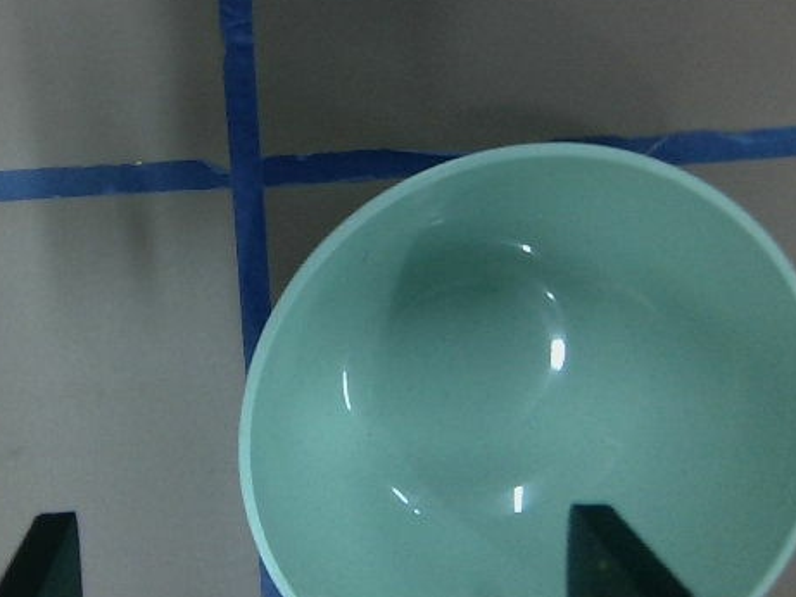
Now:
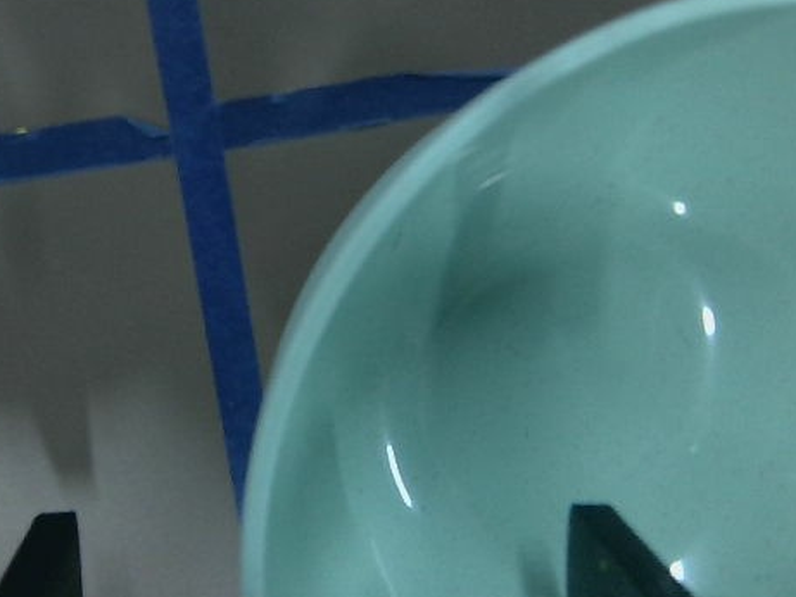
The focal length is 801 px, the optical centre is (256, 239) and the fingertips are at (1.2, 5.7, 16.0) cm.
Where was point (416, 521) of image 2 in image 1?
[362, 440]
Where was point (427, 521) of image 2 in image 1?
[369, 441]
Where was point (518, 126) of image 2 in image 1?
[451, 192]
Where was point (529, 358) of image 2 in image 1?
[449, 344]
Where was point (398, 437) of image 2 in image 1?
[356, 385]
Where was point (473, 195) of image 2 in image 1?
[418, 233]
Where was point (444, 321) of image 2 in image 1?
[394, 312]
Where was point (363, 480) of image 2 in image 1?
[329, 407]
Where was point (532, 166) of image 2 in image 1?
[459, 218]
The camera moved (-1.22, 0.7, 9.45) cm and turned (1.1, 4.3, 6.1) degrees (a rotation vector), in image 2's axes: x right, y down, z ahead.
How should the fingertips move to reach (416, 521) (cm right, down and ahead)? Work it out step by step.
Same point in image 1: (362, 440)
Lens distortion: small
Corrected for the turn = (362, 440) rotated by (-1.1, -4.3, -6.1) degrees = (323, 446)
Parallax in x = 323 − 416 = -93 px
Pixels from centre = 323 − 256 = 67 px
Depth = (focal length × move right − pixels from centre × move ahead) / parallax = (801 × (-1.22) − 67 × 9.45) / (-93) = (-977.22 − 633.15) / (-93) = -1610.37 / (-93) = 17.3 cm
Right of the camera = (x − centre x) × depth / focal length = (416 − 256) × 17.3 / 801 = 3.5 cm
Down from the camera = (y − centre y) × depth / focal length = (521 − 239) × 17.3 / 801 = 6.1 cm
Offset = (right, down, depth) − fingertips = (3.5, 6.1, 17.3) − (1.2, 5.7, 16.0) = (2.3, 0.4, 1.3) cm
Is that point where the fingertips would close? maybe
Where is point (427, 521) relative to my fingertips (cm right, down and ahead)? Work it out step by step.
Same point in image 1: (369, 441)
Lens distortion: small
Corrected for the turn = (369, 441) rotated by (-1.1, -4.3, -6.1) degrees = (330, 446)
Parallax in x = 330 − 427 = -97 px
Pixels from centre = 330 − 256 = 74 px
Depth = (focal length × move right − pixels from centre × move ahead) / parallax = (801 × (-1.22) − 74 × 9.45) / (-97) = (-977.22 − 699.3) / (-97) = -1676.52 / (-97) = 17.3 cm
Right of the camera = (x − centre x) × depth / focal length = (427 − 256) × 17.3 / 801 = 3.7 cm
Down from the camera = (y − centre y) × depth / focal length = (521 − 239) × 17.3 / 801 = 6.1 cm
Offset = (right, down, depth) − fingertips = (3.7, 6.1, 17.3) − (1.2, 5.7, 16.0) = (2.5, 0.4, 1.3) cm
Is that point where the fingertips would close? maybe
